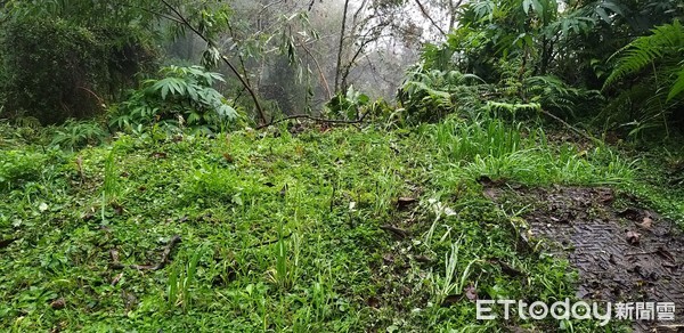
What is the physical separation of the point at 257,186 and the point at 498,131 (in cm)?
152

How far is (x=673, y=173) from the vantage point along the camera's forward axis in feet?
7.89

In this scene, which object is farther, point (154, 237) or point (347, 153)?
point (347, 153)

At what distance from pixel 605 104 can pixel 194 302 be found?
3558mm

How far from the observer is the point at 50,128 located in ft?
13.5

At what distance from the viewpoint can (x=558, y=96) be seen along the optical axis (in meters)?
3.44

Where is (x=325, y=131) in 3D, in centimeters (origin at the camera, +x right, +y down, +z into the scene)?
(-14, -29, 337)

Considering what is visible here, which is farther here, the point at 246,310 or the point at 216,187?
the point at 216,187

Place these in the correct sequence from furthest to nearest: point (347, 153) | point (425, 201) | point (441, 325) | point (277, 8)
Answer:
point (277, 8), point (347, 153), point (425, 201), point (441, 325)

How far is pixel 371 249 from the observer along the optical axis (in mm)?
1671

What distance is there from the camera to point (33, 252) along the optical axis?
1551 millimetres

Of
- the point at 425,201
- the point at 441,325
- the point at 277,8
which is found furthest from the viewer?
the point at 277,8

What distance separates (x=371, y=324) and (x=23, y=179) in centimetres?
194

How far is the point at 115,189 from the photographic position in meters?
1.96

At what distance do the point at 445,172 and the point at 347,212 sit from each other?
64 cm

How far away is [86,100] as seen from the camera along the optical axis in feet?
16.4

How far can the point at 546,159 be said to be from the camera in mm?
2361

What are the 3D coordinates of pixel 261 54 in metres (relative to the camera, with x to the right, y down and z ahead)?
(-1.10, -1.53, 5.50)

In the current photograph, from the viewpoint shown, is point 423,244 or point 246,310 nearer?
point 246,310

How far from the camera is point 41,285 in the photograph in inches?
54.7

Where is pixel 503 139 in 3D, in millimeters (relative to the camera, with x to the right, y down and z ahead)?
(1006, -167, 2510)

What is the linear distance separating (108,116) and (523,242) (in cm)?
374

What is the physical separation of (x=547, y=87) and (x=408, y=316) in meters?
2.71
